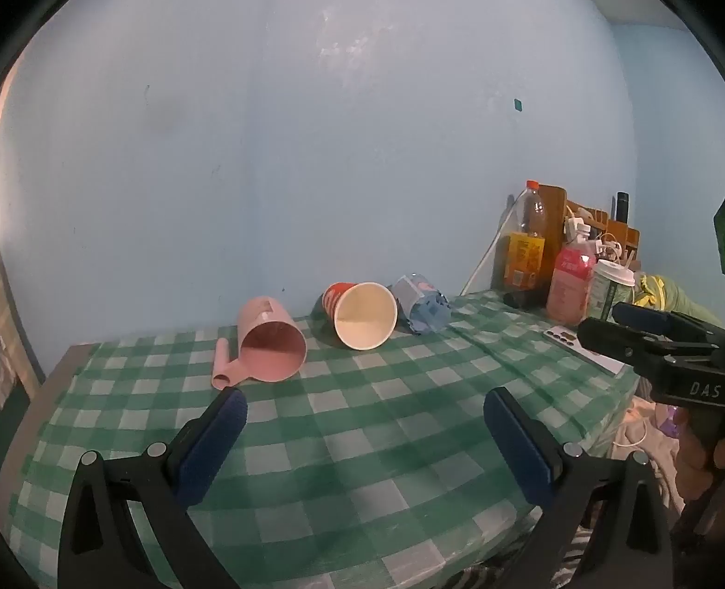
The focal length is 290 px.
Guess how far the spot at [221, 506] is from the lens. 14.0 centimeters
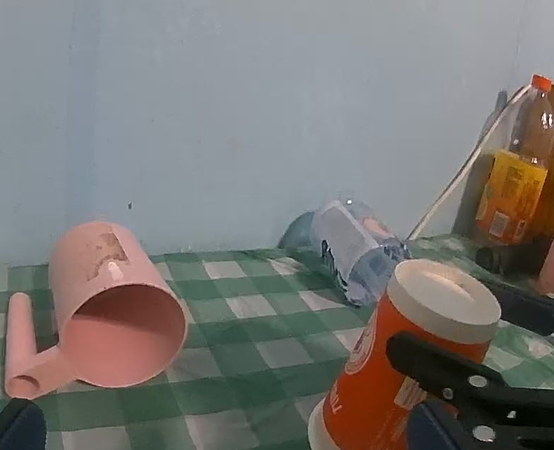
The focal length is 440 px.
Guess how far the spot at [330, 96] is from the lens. 42.8 centimeters
